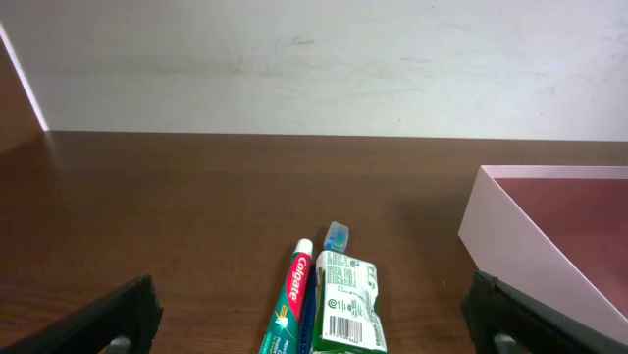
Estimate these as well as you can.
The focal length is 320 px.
The side-to-side move that centers the gripper on the box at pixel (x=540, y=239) is 17 cm right.
Ignoring sideways offset, the tube is ahead of the fingertips along the approach axis by 9 cm.
With respect to the fingers, the tube is located on the left.
For the fingers to point right at the tube, the wrist-cam view says move down.
